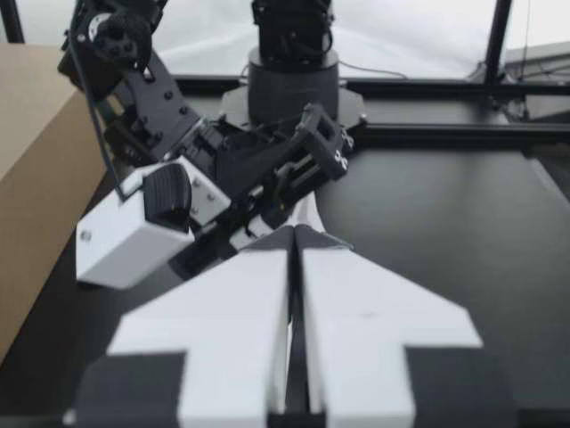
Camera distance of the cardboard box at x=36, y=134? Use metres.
0.495 m
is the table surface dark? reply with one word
yes
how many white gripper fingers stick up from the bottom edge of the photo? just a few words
two white fingers
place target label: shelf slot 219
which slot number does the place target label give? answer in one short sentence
the label gives slot 219.
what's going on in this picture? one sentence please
a wrist camera looks past its white and dark gripper fingers at a black robot arm with a white end piece over a dark table, with a plain brown surface at the left edge.
